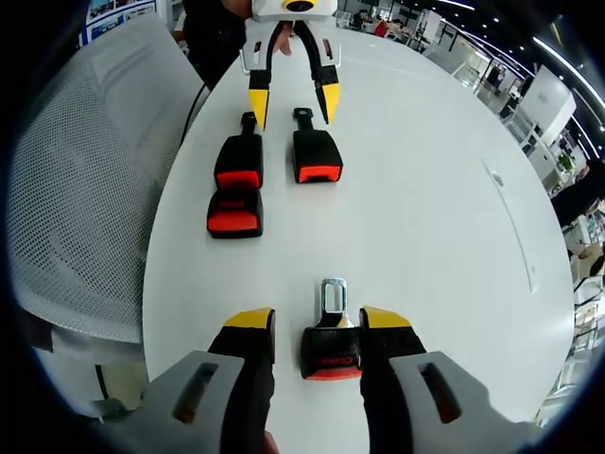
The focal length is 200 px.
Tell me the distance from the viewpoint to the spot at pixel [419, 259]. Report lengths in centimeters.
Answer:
approx. 19.2 cm
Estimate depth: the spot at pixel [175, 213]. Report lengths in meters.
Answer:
approx. 0.183 m
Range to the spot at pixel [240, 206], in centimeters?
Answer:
approx. 16.4 cm
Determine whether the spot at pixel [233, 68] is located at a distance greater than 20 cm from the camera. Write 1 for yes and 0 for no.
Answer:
1
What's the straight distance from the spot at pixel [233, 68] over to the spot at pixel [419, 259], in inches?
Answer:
approx. 22.3 in
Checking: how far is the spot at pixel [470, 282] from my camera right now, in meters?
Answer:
approx. 0.186 m
